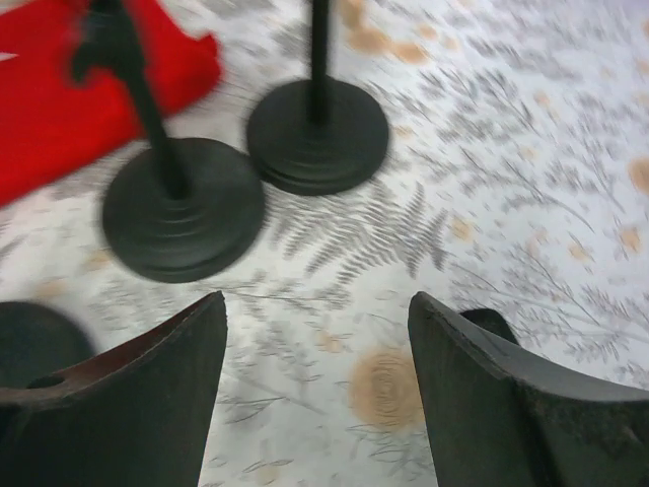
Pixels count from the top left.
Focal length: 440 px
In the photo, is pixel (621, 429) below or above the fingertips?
below
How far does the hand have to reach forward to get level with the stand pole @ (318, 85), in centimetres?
18.6
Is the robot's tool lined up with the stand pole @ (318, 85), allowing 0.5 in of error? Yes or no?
no
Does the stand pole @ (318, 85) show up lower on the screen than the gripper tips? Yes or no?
no
